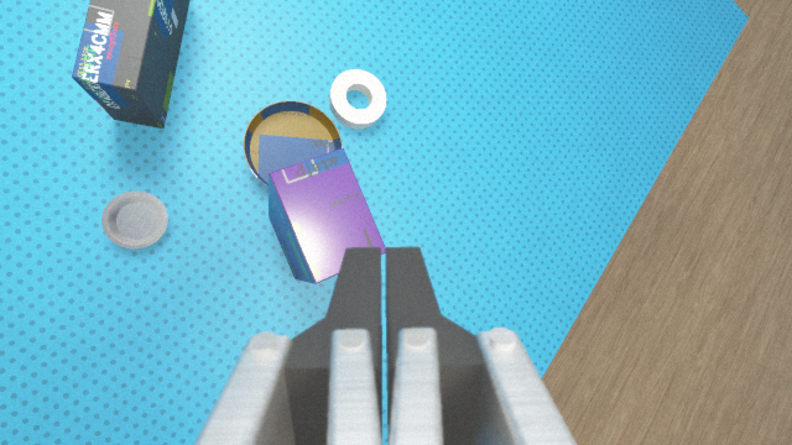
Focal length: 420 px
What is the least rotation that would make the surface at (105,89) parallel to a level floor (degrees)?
89 degrees.

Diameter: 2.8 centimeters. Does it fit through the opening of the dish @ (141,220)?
Yep.

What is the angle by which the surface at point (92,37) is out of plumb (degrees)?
90 degrees.

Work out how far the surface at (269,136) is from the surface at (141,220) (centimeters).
15.6 centimeters.

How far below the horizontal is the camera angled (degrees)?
72 degrees.

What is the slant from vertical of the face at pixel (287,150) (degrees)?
90 degrees.

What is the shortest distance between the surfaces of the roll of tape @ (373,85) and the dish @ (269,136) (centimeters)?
1.3 centimeters.

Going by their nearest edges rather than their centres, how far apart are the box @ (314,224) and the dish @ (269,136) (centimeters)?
0.7 centimeters.

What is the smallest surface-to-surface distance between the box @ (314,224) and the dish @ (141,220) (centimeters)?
9.8 centimeters.

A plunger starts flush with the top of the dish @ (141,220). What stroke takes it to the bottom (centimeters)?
0.8 centimeters.

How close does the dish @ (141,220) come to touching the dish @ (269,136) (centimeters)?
9.2 centimeters.

